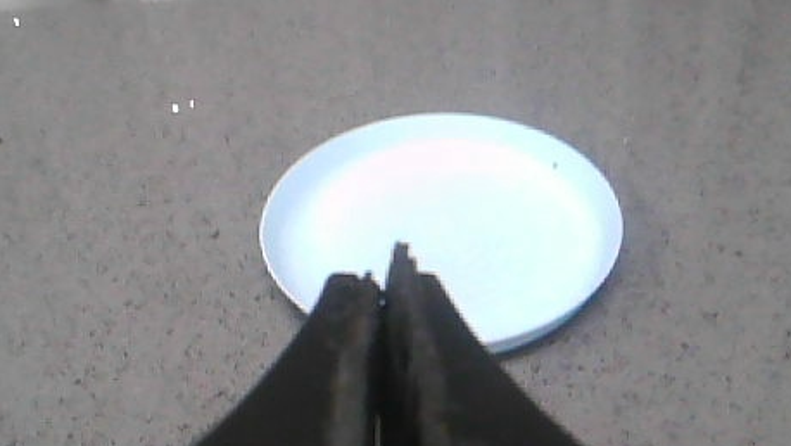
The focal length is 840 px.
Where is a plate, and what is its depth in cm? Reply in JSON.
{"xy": [501, 210], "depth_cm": 46.6}
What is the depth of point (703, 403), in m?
0.355
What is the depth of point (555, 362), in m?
0.379
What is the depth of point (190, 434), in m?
0.361
